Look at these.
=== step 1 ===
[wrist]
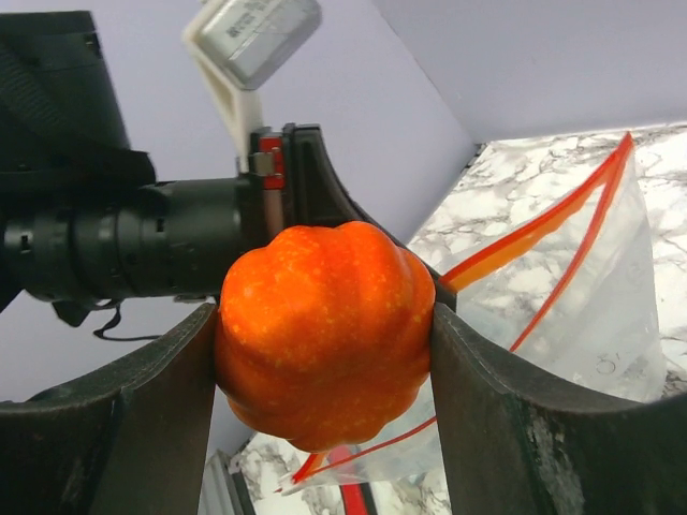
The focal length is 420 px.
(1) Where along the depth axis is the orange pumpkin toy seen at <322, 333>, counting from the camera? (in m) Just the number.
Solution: 0.112
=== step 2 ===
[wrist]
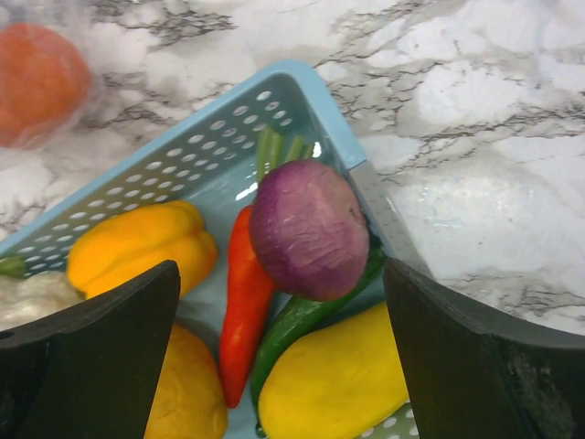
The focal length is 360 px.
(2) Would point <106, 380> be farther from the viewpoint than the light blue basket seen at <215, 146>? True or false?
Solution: False
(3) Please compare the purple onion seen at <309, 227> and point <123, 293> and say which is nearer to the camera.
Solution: point <123, 293>
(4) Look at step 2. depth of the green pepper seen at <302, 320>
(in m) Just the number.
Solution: 0.229
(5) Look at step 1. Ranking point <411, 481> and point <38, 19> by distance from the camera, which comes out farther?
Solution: point <411, 481>
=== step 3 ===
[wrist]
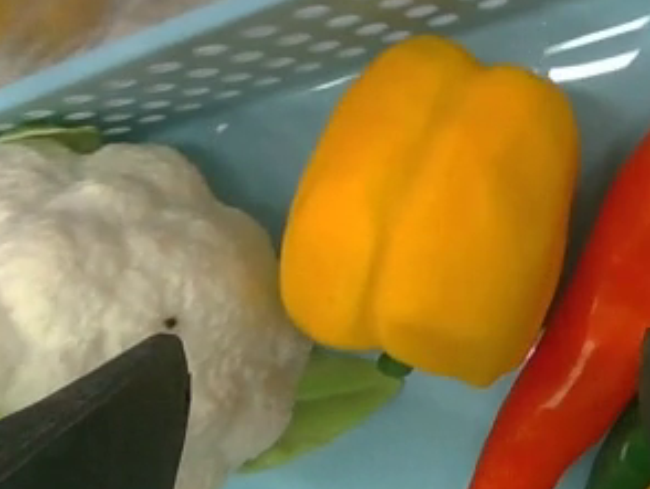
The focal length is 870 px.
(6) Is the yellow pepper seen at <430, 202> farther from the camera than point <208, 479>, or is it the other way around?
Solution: point <208, 479>
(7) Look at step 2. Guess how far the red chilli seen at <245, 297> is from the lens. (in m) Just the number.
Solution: 0.235
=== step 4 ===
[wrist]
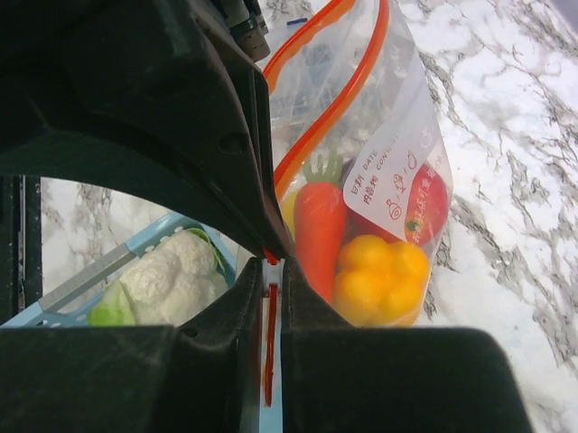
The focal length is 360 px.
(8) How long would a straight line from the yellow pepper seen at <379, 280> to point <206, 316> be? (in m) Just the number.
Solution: 0.154
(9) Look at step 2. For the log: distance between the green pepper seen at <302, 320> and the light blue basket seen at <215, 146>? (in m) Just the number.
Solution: 0.120
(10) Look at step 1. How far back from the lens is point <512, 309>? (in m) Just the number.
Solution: 0.494
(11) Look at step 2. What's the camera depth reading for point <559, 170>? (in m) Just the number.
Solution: 0.226
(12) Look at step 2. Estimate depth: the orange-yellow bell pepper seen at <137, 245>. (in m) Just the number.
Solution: 0.213
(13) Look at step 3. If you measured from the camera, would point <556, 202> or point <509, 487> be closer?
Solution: point <556, 202>
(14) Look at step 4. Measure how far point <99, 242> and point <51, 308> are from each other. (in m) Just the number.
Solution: 0.113
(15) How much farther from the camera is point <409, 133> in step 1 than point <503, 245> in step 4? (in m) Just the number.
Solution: 0.400
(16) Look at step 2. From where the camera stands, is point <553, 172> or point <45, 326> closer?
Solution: point <45, 326>
